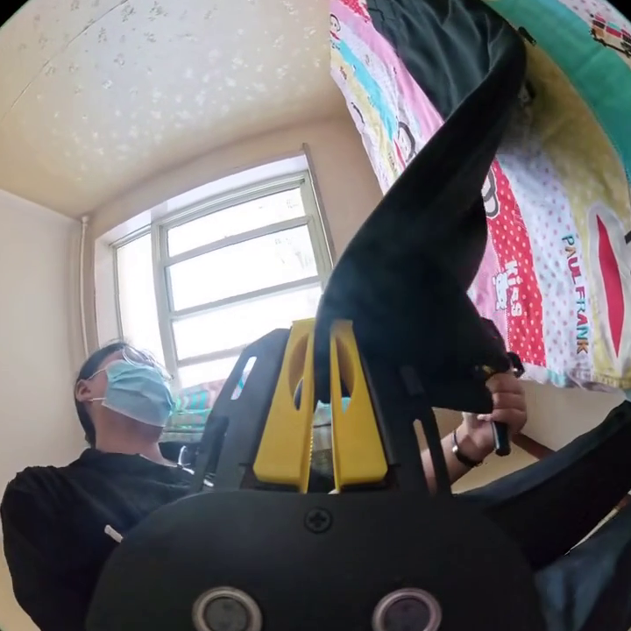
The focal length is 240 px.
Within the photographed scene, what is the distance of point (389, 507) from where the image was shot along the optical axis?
43 mm

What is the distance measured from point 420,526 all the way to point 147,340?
2515 mm

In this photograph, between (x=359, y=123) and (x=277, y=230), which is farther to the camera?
(x=277, y=230)

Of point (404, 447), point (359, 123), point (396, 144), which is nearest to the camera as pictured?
point (404, 447)

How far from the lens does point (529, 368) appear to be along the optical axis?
0.396m

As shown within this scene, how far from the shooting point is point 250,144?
172.6 centimetres

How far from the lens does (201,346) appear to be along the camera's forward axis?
1934 millimetres

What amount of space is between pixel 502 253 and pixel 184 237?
94.15 inches

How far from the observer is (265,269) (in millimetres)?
1932

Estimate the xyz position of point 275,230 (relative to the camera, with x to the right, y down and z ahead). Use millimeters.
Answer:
(-327, -697, 1936)

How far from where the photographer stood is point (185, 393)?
1.598m

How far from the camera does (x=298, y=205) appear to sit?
1955 mm

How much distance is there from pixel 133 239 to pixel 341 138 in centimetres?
222.3

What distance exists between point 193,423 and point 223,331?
2.524ft

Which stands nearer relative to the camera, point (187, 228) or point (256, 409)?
point (256, 409)

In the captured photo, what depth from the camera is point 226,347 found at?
1.912 meters

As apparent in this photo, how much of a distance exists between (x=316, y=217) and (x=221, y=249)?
864mm

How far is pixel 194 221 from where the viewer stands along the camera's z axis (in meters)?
2.067

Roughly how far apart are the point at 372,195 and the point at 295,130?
88.0cm

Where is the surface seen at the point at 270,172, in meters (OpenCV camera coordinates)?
(-0.372, -1.193, 1.827)

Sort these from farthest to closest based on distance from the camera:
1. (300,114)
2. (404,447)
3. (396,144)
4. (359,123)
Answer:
(300,114) > (359,123) > (396,144) > (404,447)

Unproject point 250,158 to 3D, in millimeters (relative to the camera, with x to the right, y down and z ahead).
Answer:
(-525, -1282, 1724)
